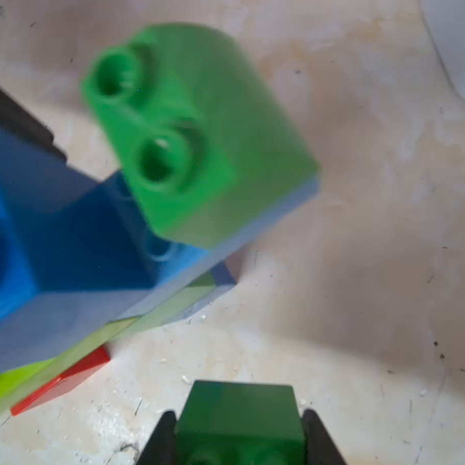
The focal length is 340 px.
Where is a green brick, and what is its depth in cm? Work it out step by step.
Pixel: (240, 429)
Opposite edges: (176, 443), (304, 451)
Size in the image = sqrt((304 - 176)^2 + (451 - 443)^2) = 128 px
Physical size: about 3.0 cm
Depth = focal length * physical size / size in the image = 340 * 3.0 / 128 = 8.0 cm
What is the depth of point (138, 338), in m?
0.188
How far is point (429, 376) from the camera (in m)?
0.153
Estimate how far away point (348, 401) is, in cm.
16.0
